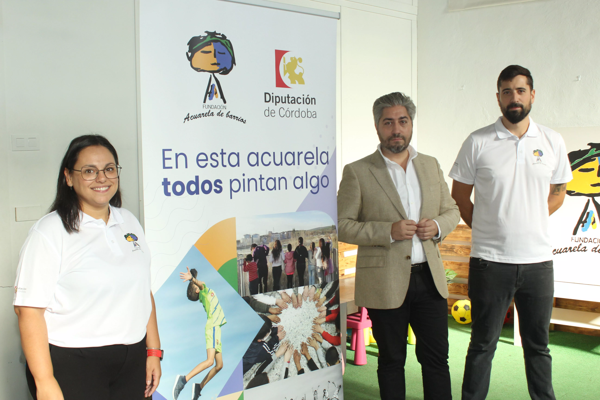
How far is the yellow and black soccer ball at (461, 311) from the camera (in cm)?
427.3
